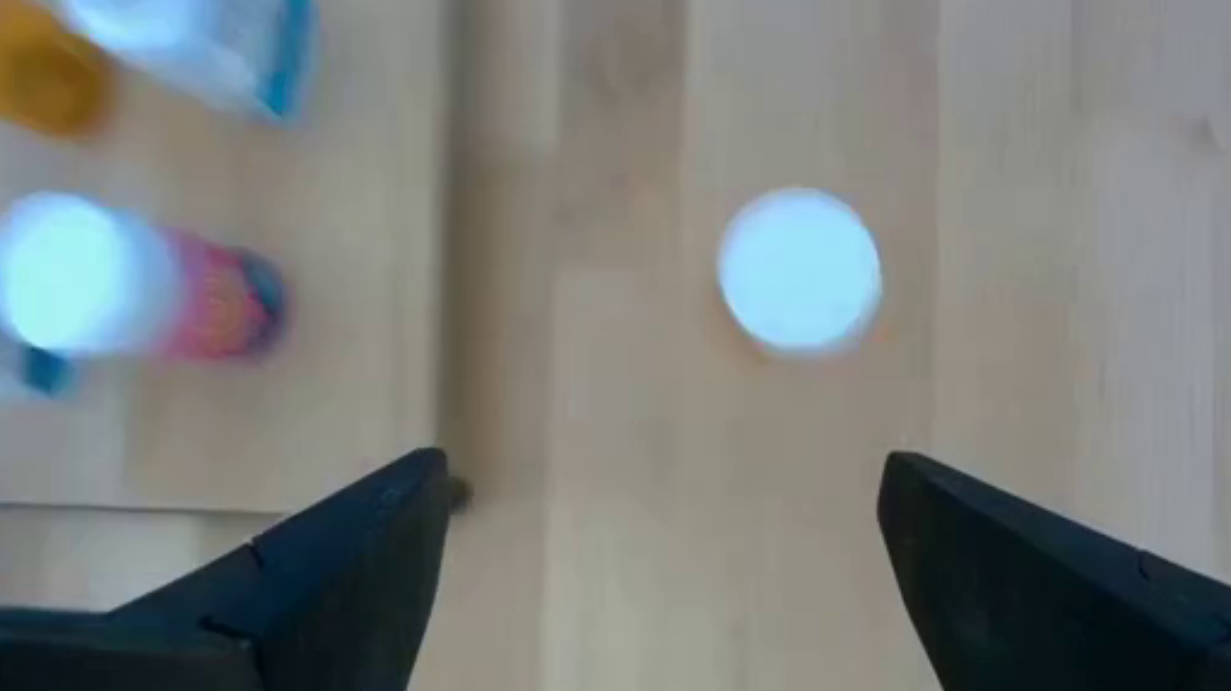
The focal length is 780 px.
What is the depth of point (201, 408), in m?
0.266
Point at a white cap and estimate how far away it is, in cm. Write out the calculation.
Location: (796, 251)
Edge pixels: (719, 272), (880, 272)
Apparent size = 880 - 719 = 161 px
Real size ≈ 4.6 cm
Depth = focal length × real size / apparent size = 780 × 4.6 / 161 = 22.3 cm
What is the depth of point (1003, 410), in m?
0.277
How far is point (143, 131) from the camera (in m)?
0.275
